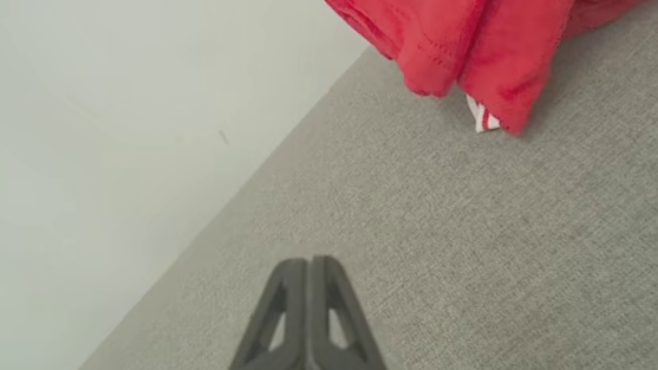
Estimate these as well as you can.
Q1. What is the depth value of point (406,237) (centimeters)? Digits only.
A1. 25.8

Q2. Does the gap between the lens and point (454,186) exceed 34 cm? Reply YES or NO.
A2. NO

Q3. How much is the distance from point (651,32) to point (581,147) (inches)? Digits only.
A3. 2.2

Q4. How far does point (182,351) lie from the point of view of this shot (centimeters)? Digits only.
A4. 35.0

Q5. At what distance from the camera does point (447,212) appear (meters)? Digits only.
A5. 0.250

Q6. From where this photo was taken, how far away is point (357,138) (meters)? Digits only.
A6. 0.364

